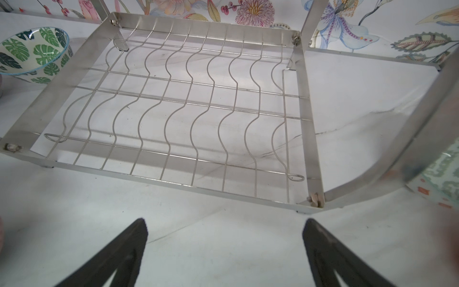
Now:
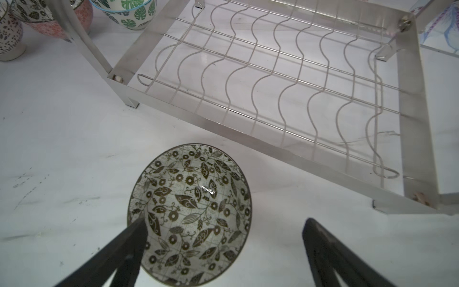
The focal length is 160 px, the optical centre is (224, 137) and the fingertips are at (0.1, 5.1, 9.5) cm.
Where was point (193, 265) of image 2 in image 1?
out of view
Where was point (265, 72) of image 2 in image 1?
[178, 105]
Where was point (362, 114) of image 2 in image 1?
[269, 126]
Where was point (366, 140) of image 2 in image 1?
[272, 151]
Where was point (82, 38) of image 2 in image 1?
out of view
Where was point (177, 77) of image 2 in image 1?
[88, 128]
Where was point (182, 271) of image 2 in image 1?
out of view
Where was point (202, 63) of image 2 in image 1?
[116, 107]
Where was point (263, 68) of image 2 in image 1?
[176, 101]
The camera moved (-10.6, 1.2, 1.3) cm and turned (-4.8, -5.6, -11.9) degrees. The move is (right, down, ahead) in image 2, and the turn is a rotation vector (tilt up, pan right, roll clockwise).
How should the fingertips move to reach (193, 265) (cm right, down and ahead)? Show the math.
In image 1: out of view, so can't triangulate
Estimated depth ≈ 15.3 cm
Right of the camera ≈ -2.9 cm
Down from the camera ≈ 11.4 cm
From the fingertips = (right, down, depth) - fingertips = (-2.9, 11.4, 15.3) - (0.1, 5.1, 9.5) = (-3.0, 6.3, 5.8) cm
Is that point where the fingertips would close? no
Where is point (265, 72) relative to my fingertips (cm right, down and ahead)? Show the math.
In image 1: (178, 105)
Lens distortion: small
Corrected for the turn = (178, 105) rotated by (4.8, 5.6, 11.9) degrees = (202, 84)
Shift in x = 202 - 265 = -63 px
Pixels from centre = 202 - 224 = -22 px
Depth = (focal length × move right - pixels from centre × move ahead) / shift = (160 × (-10.6) - (-22) × 1.3) / (-63) = (-1696 - (-28.6)) / (-63) = -1667.4 / (-63) = 26.5 cm
Right of the camera ≈ 6.8 cm
Down from the camera ≈ -10.0 cm
From the fingertips = (right, down, depth) - fingertips = (6.8, -10.0, 26.5) - (0.1, 5.1, 9.5) = (6.7, -15.1, 17.0) cm
Is that point where the fingertips would close? no
